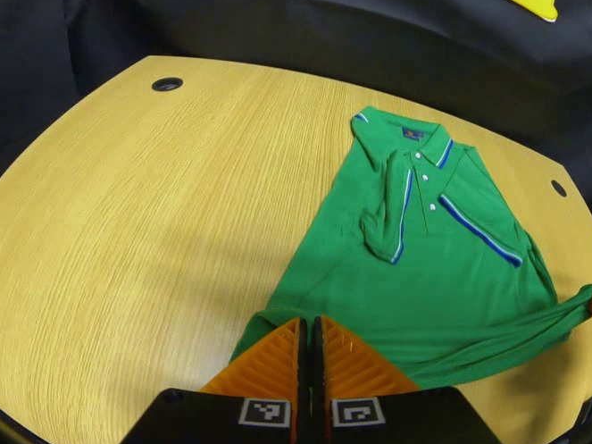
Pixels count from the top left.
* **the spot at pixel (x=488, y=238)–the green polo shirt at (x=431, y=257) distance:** 0.098 meters
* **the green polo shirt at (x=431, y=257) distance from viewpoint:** 0.265 meters
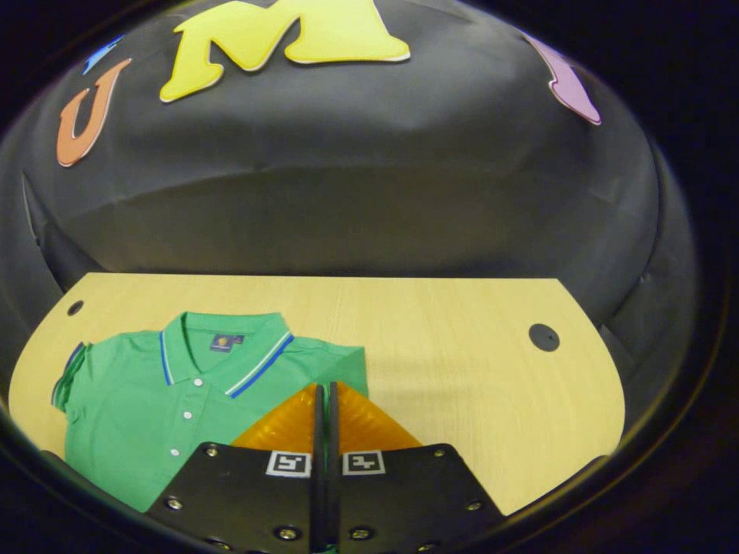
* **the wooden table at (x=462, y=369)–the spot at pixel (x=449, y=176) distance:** 0.251 meters
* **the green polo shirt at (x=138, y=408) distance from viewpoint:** 0.131 meters
